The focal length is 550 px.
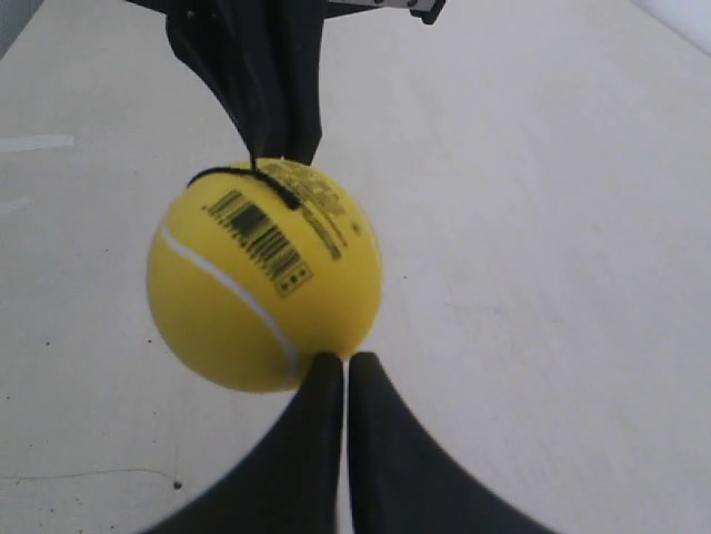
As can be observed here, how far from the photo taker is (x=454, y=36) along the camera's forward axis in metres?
0.590

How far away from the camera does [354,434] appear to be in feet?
0.293

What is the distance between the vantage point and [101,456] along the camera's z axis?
24.0 centimetres

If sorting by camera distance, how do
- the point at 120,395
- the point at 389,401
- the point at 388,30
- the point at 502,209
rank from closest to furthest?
the point at 389,401 → the point at 120,395 → the point at 502,209 → the point at 388,30

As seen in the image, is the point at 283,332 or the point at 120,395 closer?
the point at 283,332

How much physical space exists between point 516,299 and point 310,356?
0.218 metres

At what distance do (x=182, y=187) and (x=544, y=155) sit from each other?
269mm

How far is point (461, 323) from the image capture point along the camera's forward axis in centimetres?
29.5

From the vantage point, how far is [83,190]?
1.242 ft

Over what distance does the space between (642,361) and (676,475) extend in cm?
5.9

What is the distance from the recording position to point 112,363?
0.276 m

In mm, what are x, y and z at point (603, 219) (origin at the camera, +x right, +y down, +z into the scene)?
(164, -15, 362)

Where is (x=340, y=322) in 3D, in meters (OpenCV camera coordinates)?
(-0.003, 0.017, 0.116)

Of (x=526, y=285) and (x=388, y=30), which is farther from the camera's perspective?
(x=388, y=30)

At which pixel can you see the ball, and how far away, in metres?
(262, 289), 0.110 metres

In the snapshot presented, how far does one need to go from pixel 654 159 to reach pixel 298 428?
1.373ft

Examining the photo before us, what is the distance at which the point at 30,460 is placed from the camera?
239 millimetres

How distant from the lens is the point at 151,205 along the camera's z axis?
368 millimetres
